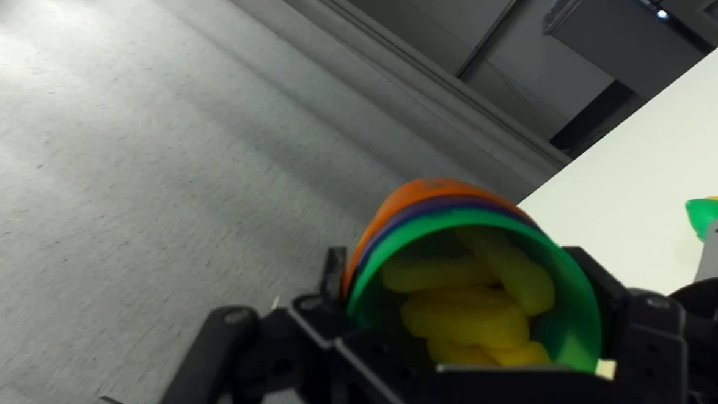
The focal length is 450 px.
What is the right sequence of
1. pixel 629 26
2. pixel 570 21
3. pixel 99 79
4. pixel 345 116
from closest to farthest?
1. pixel 99 79
2. pixel 345 116
3. pixel 629 26
4. pixel 570 21

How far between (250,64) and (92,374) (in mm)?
1169

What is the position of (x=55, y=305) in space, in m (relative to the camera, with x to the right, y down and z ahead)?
(-0.642, 0.219, 0.957)

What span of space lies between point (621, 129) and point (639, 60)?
1.785 m

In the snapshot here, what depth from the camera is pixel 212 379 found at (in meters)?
0.091

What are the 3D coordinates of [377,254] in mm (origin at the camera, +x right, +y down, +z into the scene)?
(6, 16, 138)

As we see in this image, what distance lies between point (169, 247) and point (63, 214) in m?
0.248

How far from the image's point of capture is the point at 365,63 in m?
2.045

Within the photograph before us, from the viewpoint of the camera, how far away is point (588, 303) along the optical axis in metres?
0.134

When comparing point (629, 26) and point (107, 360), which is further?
point (629, 26)

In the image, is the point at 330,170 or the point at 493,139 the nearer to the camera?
the point at 330,170

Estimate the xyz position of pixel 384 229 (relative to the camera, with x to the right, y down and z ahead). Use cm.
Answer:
(0.8, 0.9, 14.5)

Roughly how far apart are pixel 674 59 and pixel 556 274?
2422 mm

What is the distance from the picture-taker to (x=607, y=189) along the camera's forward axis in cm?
66.3

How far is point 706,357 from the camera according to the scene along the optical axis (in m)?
0.110

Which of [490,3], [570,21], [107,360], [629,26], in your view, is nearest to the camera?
[107,360]

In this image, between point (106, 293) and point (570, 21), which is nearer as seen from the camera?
point (106, 293)

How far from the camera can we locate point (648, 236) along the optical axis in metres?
0.518

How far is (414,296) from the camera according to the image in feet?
0.572

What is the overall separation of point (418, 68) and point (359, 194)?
1027 mm

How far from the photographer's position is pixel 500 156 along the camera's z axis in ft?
6.796

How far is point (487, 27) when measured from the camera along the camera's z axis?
2896mm

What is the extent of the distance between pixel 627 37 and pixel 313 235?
1847 mm
